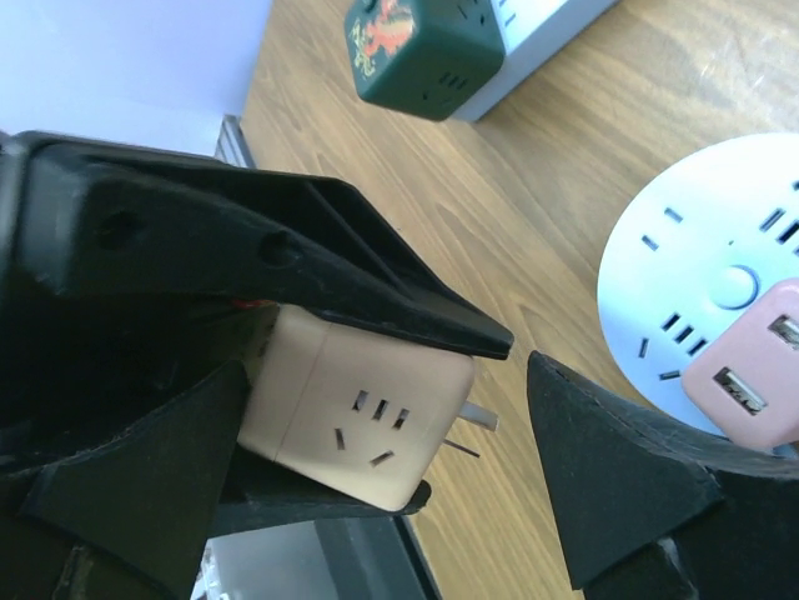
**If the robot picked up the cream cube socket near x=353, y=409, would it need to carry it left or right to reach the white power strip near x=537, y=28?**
Right.

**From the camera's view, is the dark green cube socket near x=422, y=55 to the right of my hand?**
Yes.

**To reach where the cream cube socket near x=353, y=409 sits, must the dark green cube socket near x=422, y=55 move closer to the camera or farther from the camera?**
Closer.

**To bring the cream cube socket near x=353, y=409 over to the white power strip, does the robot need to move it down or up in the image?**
Up.

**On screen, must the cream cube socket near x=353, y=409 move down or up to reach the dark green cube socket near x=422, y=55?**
Up.

